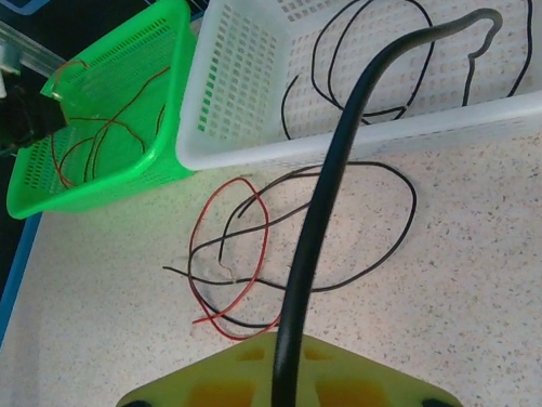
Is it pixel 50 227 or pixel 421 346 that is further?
pixel 50 227

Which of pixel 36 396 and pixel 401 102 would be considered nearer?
pixel 401 102

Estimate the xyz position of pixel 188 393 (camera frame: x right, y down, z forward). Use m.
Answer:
(-0.013, 0.030, 0.068)

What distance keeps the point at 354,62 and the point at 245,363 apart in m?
0.423

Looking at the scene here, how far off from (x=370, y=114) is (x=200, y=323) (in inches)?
11.19

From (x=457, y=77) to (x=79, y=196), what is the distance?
45.1cm

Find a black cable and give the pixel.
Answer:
(331,171)

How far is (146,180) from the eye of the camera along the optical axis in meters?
0.535

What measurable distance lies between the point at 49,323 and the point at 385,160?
0.560 meters

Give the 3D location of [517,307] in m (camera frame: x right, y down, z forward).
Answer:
(0.174, 0.073, 0.294)

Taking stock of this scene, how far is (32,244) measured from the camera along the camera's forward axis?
781mm

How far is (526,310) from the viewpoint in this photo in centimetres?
29.0

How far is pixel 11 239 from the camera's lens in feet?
2.695

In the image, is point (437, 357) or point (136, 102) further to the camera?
point (136, 102)

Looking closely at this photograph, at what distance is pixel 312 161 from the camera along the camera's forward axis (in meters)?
0.426

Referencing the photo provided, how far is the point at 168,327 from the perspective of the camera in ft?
1.621

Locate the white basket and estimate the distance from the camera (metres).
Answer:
(245,74), 0.477 metres

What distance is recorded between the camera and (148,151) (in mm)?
463

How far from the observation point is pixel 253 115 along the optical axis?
47.6 centimetres
